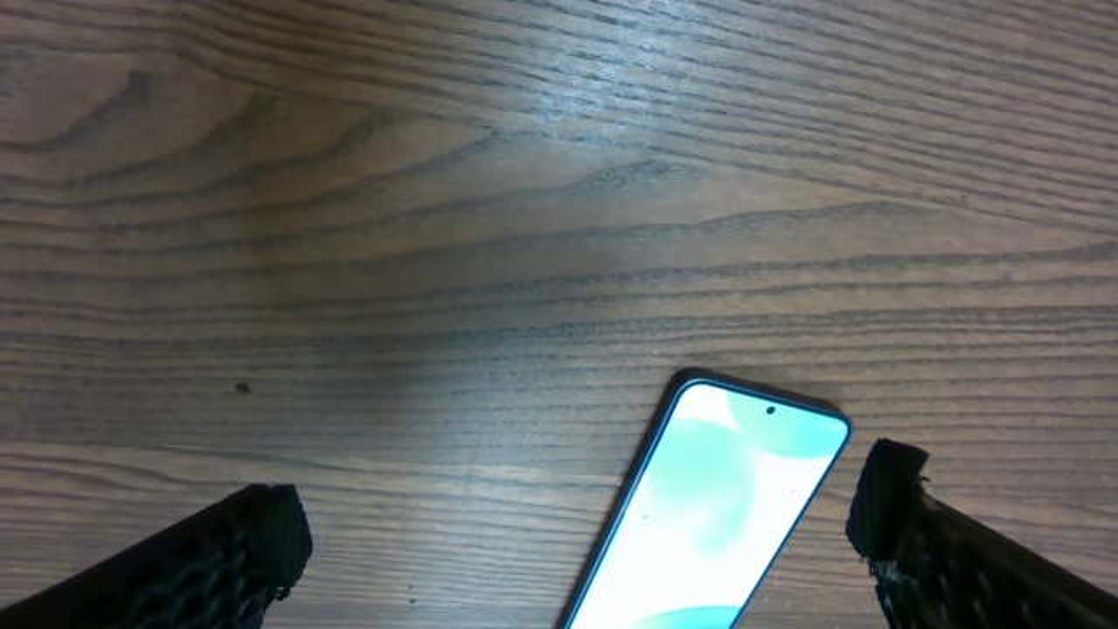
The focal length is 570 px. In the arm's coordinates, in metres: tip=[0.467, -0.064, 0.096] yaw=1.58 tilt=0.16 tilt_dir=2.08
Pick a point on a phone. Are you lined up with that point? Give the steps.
Phone: pixel (743, 444)
Going straight down, the gripper lands at: (515, 305)
Gap right in the picture: about 0.083 m
Gap up in the picture: about -0.056 m
Picture right, in the arm's axes = (cos(yaw), sin(yaw)) = (cos(1.58), sin(1.58)) = (-0.009, 1.000)
Picture up, in the arm's axes = (-sin(yaw), cos(yaw)) = (-1.000, -0.009)
Move = gap right * picture right + gap up * picture up = 0.083 * (-0.009, 1.000) + (-0.056) * (-1.000, -0.009) = (0.055, 0.084) m
New position = tip + move = (0.467, -0.064) + (0.055, 0.084) = (0.522, 0.020) m
Length of the move = sqrt(0.055^2 + 0.084^2) = 0.100 m
Lined up (within 0.02 m)? 0.100 >= 0.02, so no
